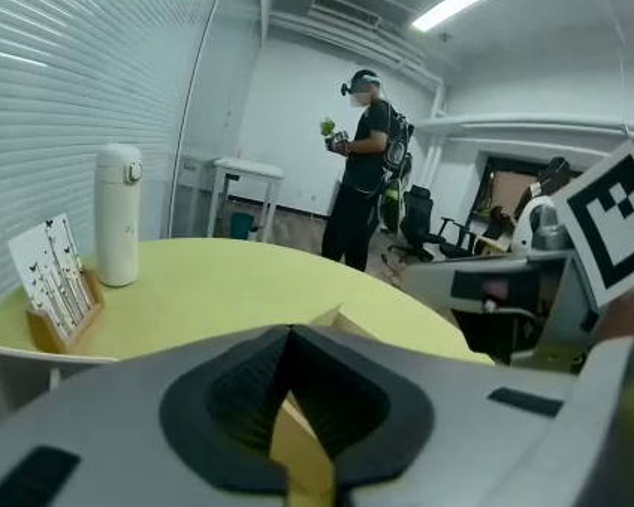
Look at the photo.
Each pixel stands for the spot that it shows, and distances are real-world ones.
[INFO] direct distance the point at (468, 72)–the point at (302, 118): 8.5 feet
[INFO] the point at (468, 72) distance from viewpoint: 7.7 feet
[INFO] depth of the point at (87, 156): 1.1 feet
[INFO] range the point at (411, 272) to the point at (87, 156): 2.2 feet
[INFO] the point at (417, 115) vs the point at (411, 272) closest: the point at (411, 272)
